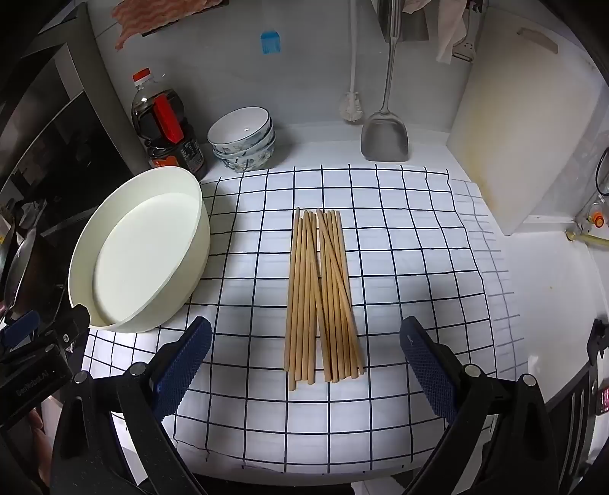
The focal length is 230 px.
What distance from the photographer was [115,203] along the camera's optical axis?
331mm

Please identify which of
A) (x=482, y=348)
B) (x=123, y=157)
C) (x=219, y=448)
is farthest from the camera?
(x=123, y=157)

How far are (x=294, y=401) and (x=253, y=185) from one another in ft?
1.08

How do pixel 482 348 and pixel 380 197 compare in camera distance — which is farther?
pixel 380 197

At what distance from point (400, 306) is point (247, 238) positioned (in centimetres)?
23.3

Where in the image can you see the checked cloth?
(400, 267)

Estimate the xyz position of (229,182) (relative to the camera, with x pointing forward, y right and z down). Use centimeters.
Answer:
(38.5, -13.5, -13.6)

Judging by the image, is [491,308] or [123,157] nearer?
[491,308]

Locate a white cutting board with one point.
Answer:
[529, 126]

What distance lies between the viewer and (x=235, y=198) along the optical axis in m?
0.37

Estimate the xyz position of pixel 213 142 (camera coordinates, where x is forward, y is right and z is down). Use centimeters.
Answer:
(33.1, -15.2, -19.3)

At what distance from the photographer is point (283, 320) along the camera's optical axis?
10.93 inches

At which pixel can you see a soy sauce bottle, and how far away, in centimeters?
(168, 126), 29.4 centimeters

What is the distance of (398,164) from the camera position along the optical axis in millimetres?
401

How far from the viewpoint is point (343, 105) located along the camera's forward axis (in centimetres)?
38.0

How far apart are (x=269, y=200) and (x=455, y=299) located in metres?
0.32

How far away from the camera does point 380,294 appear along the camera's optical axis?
0.935 feet

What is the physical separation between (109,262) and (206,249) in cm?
21.5

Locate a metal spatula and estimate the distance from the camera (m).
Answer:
(385,133), 0.352 m

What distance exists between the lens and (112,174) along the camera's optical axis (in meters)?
0.36

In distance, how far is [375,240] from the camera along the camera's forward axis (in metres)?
0.32
